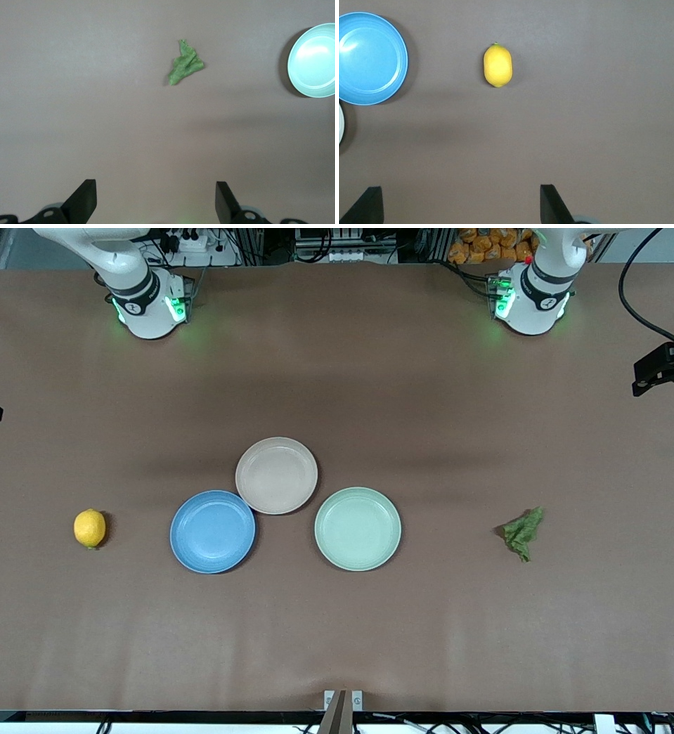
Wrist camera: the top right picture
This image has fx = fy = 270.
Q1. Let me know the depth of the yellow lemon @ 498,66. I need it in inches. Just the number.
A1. 20.9

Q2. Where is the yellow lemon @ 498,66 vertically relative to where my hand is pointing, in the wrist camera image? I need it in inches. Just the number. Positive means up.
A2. 2.6

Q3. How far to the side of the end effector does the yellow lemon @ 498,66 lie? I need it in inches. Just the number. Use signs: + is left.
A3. -2.0

